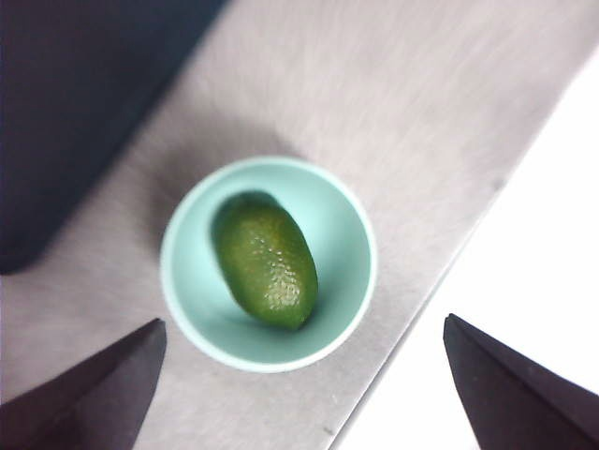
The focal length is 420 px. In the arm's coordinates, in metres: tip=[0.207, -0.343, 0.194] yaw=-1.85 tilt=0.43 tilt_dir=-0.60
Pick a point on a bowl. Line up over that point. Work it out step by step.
Bowl: pixel (332, 219)
Going straight down, the gripper lands at: (278, 287)
Gap right in the image: about 0.037 m
Gap up in the image: about 0.040 m
Image right, in the arm's axes = (cos(yaw), sin(yaw)) = (cos(-1.85), sin(-1.85)) = (-0.276, -0.961)
Image up, in the arm's axes = (-sin(yaw), cos(yaw)) = (0.961, -0.276)
Move = gap right * image right + gap up * image up = 0.037 * (-0.276, -0.961) + 0.040 * (0.961, -0.276) = (0.028, -0.047) m
Target = tip + move = (0.207, -0.343) + (0.028, -0.047) = (0.235, -0.390) m
Distance to move = sqrt(0.028^2 + (-0.047)^2) = 0.055 m
Lined up before the move (within 0.02 m)? 0.055 >= 0.02, so no
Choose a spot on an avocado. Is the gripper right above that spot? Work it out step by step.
Avocado: pixel (266, 266)
Going straight down, the gripper lands at: (278, 287)
Gap right in the image: about -0.006 m
Gap up in the image: about 0.012 m
Image right, in the arm's axes = (cos(yaw), sin(yaw)) = (cos(-1.85), sin(-1.85)) = (-0.276, -0.961)
Image up, in the arm's axes = (-sin(yaw), cos(yaw)) = (0.961, -0.276)
Move = gap right * image right + gap up * image up = -0.006 * (-0.276, -0.961) + 0.012 * (0.961, -0.276) = (0.013, 0.002) m
Target = tip + move = (0.207, -0.343) + (0.013, 0.002) = (0.220, -0.341) m
Distance to move = sqrt(0.013^2 + 0.002^2) = 0.013 m
Lined up (within 0.02 m)? 0.013 < 0.02, so yes
